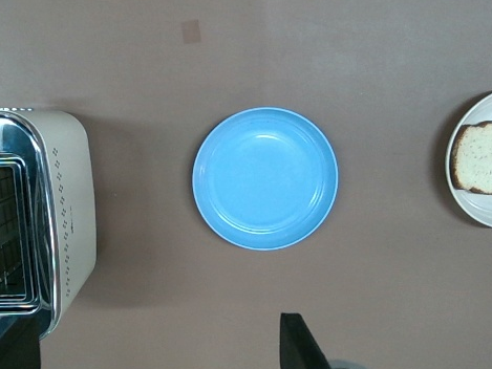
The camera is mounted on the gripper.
State whether the blue plate at (x=264, y=179) appears to the left or right of the gripper in the photo. Answer: right
If I jog the gripper right, will it be heading away from the toaster at (x=22, y=161)? Answer: yes
Does a forward move of 20 inches take the gripper's fingertips past the blue plate at (x=264, y=179)? Answer: yes
